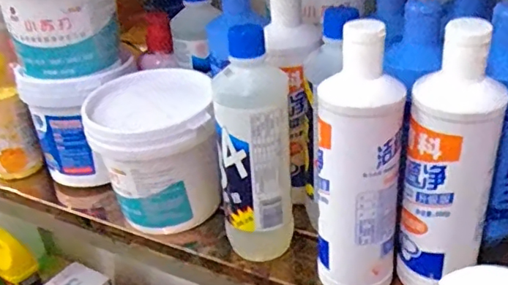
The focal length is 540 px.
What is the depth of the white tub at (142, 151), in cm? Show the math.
Edges: (151, 69), (151, 234)
Physical size ~ 16.5 cm
Apparent size = 234 - 69 = 165 px
Distance = focal length * physical size / apparent size = 540 * 16.5 / 165 = 54.0 cm
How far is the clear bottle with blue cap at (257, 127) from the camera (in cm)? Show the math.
Edges: (246, 23), (257, 261)
Physical size ~ 20.2 cm
Apparent size = sqrt((257 - 246)**2 + (261 - 23)**2) = 238 px
Distance = focal length * physical size / apparent size = 540 * 20.2 / 238 = 45.8 cm
